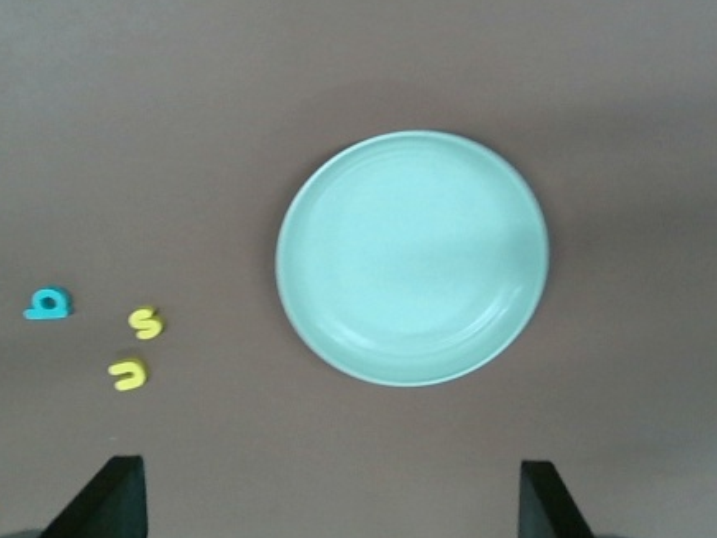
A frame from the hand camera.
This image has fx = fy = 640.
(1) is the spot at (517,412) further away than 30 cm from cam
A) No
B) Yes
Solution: B) Yes
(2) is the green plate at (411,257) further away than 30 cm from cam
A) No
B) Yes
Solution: B) Yes
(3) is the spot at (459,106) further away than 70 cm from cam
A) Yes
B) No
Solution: B) No
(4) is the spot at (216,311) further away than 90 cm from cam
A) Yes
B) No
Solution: B) No
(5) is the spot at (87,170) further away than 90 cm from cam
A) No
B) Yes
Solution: A) No
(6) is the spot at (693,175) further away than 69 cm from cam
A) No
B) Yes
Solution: A) No
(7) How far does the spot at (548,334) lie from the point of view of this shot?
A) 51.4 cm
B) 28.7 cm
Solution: A) 51.4 cm
